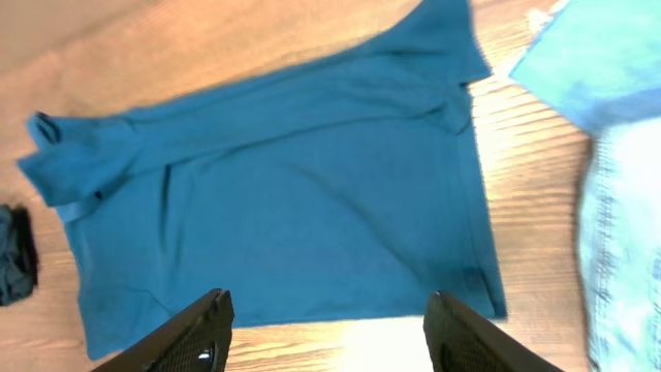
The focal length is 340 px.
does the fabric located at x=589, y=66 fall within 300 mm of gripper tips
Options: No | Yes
No
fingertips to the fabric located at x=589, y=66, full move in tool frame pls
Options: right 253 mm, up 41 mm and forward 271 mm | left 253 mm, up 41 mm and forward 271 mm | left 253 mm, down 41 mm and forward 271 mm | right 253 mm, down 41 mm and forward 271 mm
right 253 mm, up 41 mm and forward 271 mm
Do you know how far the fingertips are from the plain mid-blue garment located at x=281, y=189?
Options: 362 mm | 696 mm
362 mm
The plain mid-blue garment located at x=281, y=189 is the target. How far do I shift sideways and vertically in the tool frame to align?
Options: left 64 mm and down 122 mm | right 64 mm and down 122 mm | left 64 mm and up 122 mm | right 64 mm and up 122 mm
left 64 mm and down 122 mm
